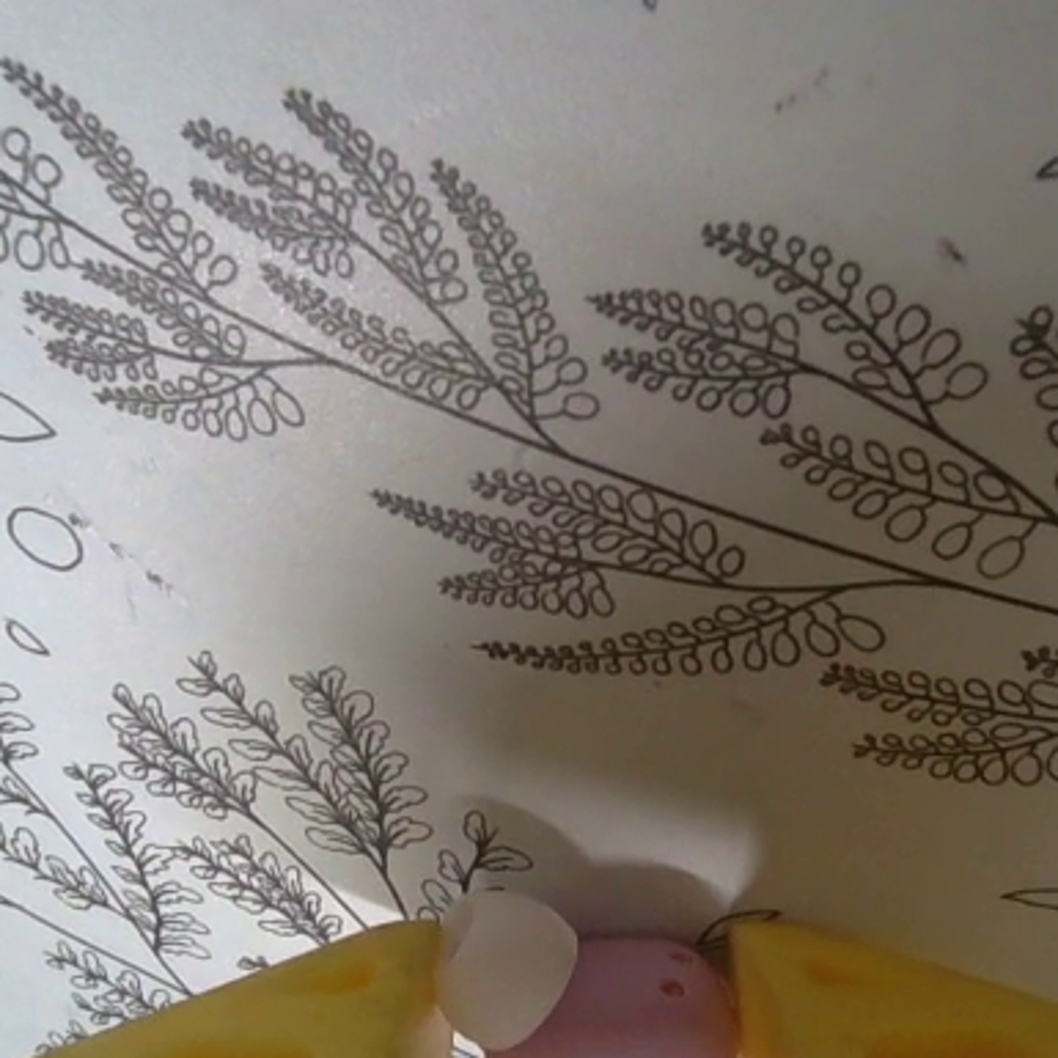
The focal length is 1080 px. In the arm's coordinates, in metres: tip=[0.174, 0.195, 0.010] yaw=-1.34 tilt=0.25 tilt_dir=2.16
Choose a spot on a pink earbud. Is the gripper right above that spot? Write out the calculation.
Pink earbud: pixel (625, 1029)
Where the gripper would land: (590, 968)
Error right in the image ≈ 0.004 m
Error up in the image ≈ 0.001 m
Image right, in the arm's axes = (cos(yaw), sin(yaw)) = (cos(-1.34), sin(-1.34)) = (0.229, -0.973)
Image up, in the arm's axes = (-sin(yaw), cos(yaw)) = (0.973, 0.229)
Move = error right × image right + error up × image up = 0.004 × (0.229, -0.973) + 0.001 × (0.973, 0.229) = (0.002, -0.004) m
Goal = tip + move = (0.174, 0.195) + (0.002, -0.004) = (0.176, 0.191) m
Distance to move = √(0.002² + (-0.004)²) = 0.004 m
Lined up (within 0.02 m)? 0.004 < 0.02, so yes
